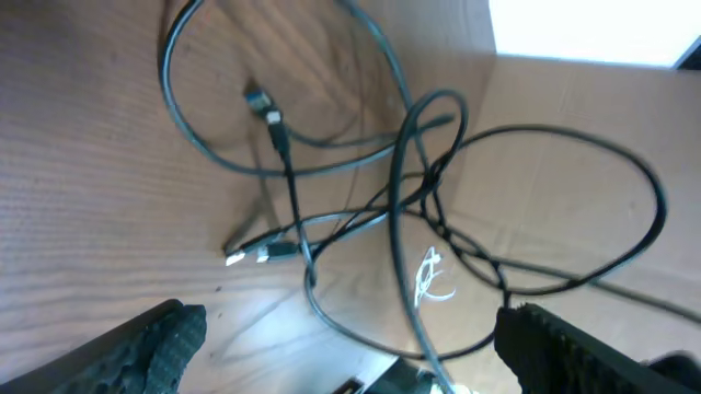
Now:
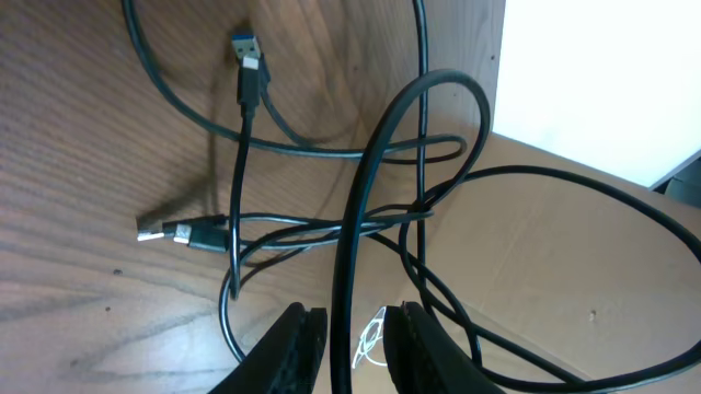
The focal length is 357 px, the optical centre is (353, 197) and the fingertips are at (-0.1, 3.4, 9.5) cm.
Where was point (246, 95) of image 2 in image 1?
[281, 145]
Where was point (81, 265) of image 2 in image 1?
[195, 292]
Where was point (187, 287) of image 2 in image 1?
[267, 284]
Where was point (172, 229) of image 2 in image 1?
[250, 249]
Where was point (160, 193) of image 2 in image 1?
[231, 225]
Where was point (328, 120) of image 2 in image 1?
[336, 119]
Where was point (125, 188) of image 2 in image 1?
[207, 232]
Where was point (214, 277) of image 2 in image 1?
[282, 271]
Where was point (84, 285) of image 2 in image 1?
[201, 304]
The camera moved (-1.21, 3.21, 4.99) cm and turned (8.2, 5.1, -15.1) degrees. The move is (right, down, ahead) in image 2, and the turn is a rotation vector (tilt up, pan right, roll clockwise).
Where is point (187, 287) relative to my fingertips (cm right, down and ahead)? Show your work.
In image 1: (267, 284)
Lens distortion: small
Corrected for the turn = (267, 284) rotated by (-8.2, -5.1, 15.1) degrees = (200, 311)
Parallax in y = 311 - 287 = 24 px
Pixels from centre = 311 - 197 = 114 px
Depth = (focal length * move down - pixels from centre * move ahead) / parallax = (357 * 3.21 - 114 * 4.99) / 24 = (1145.97 - 568.86) / 24 = 577.11 / 24 = 24.0 cm
Right of the camera = (x - centre x) * depth / focal length = (187 - 353) * 24.0 / 357 = -11.2 cm
Down from the camera = (y - centre y) * depth / focal length = (287 - 197) * 24.0 / 357 = 6.1 cm
From the fingertips = (right, down, depth) - fingertips = (-11.2, 6.1, 24.0) - (-0.1, 3.4, 9.5) = (-11.1, 2.7, 14.5) cm
Would the fingertips close on that exact spot? no
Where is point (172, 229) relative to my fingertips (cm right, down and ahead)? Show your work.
In image 1: (250, 249)
Lens distortion: small
Corrected for the turn = (250, 249) rotated by (-8.2, -5.1, 15.1) degrees = (194, 270)
Parallax in y = 270 - 229 = 41 px
Pixels from centre = 270 - 197 = 73 px
Depth = (focal length * move down - pixels from centre * move ahead) / parallax = (357 * 3.21 - 73 * 4.99) / 41 = (1145.97 - 364.27) / 41 = 781.7 / 41 = 19.1 cm
Right of the camera = (x - centre x) * depth / focal length = (172 - 353) * 19.1 / 357 = -9.7 cm
Down from the camera = (y - centre y) * depth / focal length = (229 - 197) * 19.1 / 357 = 1.7 cm
From the fingertips = (right, down, depth) - fingertips = (-9.7, 1.7, 19.1) - (-0.1, 3.4, 9.5) = (-9.6, -1.7, 9.6) cm
Would the fingertips close on that exact spot? no
